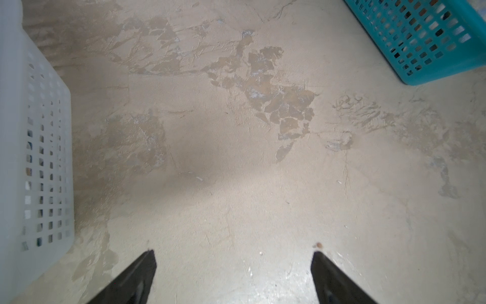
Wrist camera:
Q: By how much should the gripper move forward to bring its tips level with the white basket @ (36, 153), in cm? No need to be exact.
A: 7 cm
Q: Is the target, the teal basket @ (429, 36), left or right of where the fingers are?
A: right
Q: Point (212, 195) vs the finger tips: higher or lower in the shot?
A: higher
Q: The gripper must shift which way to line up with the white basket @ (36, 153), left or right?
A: left
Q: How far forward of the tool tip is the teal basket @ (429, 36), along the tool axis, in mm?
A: 190 mm
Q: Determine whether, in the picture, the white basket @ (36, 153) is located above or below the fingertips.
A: above
